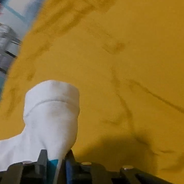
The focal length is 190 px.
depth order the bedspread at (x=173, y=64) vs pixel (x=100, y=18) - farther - pixel (x=100, y=18)
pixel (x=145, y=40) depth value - 0.308 m
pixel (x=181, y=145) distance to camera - 0.171 m
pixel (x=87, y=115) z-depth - 0.331 m
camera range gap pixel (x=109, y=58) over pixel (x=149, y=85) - 0.128 m
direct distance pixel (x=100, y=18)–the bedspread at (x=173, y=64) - 0.363 m
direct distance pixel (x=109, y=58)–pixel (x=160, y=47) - 0.128 m
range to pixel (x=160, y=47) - 0.270 m
